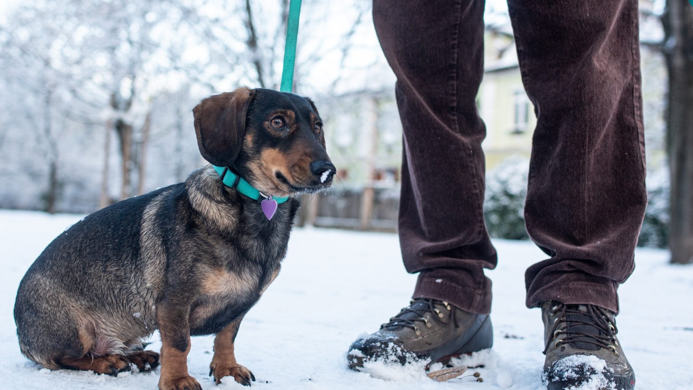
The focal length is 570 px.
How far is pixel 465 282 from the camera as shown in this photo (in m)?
2.07

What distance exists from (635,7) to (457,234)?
95 centimetres

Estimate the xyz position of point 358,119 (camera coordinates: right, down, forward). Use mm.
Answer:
(296, -1825, 13722)

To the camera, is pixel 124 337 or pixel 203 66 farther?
pixel 203 66

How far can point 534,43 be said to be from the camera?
1.92m

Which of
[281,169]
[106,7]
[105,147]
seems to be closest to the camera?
[281,169]

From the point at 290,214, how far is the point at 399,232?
56 centimetres

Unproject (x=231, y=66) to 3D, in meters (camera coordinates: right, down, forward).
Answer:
(-2.13, -2.38, 10.41)

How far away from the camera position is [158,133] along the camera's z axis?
637 inches

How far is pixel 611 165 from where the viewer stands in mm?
1826

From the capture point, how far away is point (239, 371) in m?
1.76

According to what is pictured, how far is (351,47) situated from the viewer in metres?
11.6

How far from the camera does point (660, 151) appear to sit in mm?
16753

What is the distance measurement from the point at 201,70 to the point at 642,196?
381 inches

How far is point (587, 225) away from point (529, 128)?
20843 millimetres

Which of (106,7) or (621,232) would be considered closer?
(621,232)

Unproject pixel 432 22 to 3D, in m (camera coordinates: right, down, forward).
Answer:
(0.31, -0.63, 2.08)

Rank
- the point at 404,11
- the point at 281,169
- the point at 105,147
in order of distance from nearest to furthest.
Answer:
the point at 281,169, the point at 404,11, the point at 105,147

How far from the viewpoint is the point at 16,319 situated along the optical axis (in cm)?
186

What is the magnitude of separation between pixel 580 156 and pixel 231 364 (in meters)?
1.28

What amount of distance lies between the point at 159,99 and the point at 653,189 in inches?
468

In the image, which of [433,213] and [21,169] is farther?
[21,169]

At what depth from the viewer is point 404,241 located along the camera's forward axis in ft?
7.43
